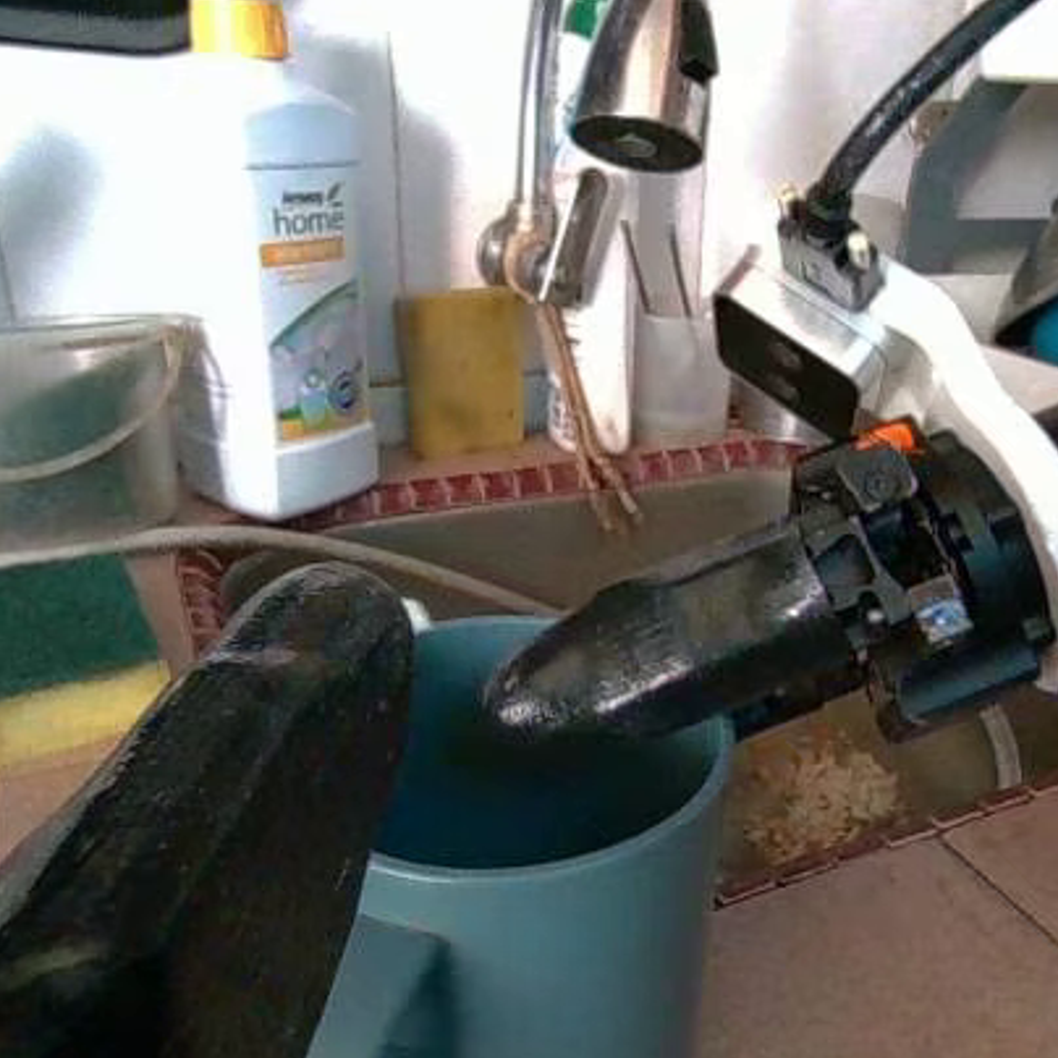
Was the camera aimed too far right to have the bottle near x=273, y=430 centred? yes
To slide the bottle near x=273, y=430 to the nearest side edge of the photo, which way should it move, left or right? left
